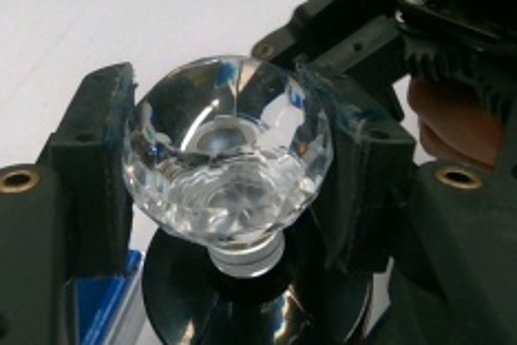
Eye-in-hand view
**I'd like to know the width of the faceted crystal knob @ x=226, y=155. Use centimeters. Tell me briefly.**
4 cm

**Estimate the distance between the camera and the faceted crystal knob @ x=226, y=155. Use centimeters. Tell me briefly.**
Around 9 cm.

